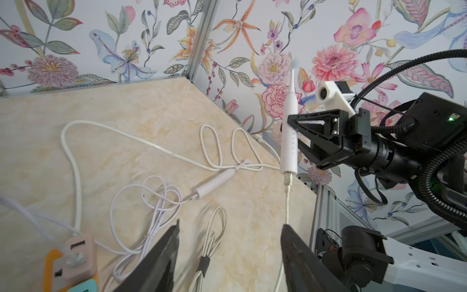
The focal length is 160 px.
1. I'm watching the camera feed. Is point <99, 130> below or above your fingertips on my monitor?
Point <99, 130> appears above the fingertips in the picture.
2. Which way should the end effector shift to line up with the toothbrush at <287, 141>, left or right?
Right, judging by the image.
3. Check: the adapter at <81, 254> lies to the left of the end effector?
yep
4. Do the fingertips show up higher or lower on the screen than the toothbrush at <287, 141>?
In the picture, the fingertips appear lower than the toothbrush at <287, 141>.
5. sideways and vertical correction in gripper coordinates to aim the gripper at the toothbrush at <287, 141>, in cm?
Shift 8.4cm right and 2.2cm down.
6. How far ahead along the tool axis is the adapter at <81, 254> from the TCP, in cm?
It's 5.1cm.
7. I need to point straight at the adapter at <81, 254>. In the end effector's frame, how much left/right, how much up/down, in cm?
Go 17.3cm left and 10.5cm down.
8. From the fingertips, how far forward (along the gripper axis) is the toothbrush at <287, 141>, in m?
Approx. 0.157m.
